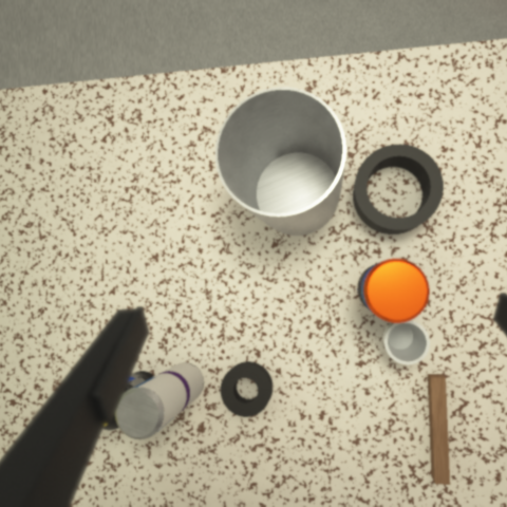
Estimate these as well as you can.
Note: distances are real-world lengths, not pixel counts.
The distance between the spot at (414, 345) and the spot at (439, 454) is 0.132m.
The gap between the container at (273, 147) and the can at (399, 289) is 0.077m.
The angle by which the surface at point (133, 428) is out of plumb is 90°.
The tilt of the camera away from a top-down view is 12°.
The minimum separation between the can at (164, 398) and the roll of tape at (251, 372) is 0.027m.
